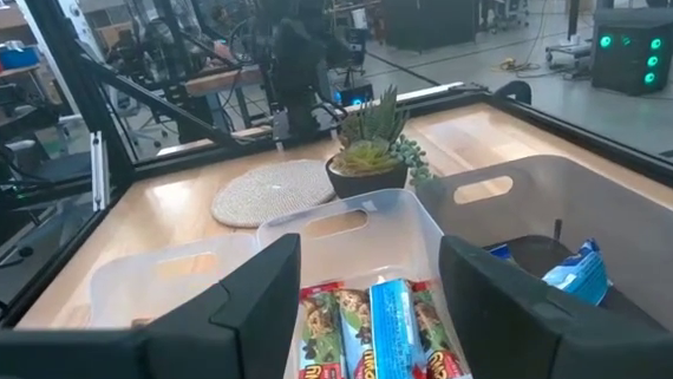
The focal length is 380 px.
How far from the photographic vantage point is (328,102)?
734mm

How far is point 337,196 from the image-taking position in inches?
20.51

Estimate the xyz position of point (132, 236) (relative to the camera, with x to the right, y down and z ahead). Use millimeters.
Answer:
(-286, 66, 536)

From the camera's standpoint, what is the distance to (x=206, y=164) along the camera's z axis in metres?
0.755

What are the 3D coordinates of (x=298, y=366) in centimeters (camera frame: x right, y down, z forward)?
(-2.9, 13.3, 28.7)

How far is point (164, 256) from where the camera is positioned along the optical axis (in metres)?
0.324

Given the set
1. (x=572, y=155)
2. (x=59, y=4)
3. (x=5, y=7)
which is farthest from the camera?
(x=5, y=7)

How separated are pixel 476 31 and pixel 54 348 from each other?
5503 millimetres

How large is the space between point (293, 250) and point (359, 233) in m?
0.263

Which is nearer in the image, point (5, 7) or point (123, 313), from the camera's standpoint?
point (123, 313)

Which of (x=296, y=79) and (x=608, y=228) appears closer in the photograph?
(x=608, y=228)

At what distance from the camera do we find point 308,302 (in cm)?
31.7

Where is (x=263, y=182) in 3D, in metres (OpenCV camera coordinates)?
(-0.114, -0.011, 0.604)

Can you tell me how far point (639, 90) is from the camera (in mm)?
3069

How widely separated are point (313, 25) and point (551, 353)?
22.29 inches

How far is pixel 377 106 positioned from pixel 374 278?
0.220 m

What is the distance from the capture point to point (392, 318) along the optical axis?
0.259m

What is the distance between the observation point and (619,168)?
45.8cm

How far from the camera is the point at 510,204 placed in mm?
359

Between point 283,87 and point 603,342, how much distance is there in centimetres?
70.2

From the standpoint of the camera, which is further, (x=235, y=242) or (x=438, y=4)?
(x=438, y=4)

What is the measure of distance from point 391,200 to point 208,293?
28.2 centimetres

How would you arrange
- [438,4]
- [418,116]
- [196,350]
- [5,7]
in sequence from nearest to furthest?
1. [196,350]
2. [418,116]
3. [5,7]
4. [438,4]
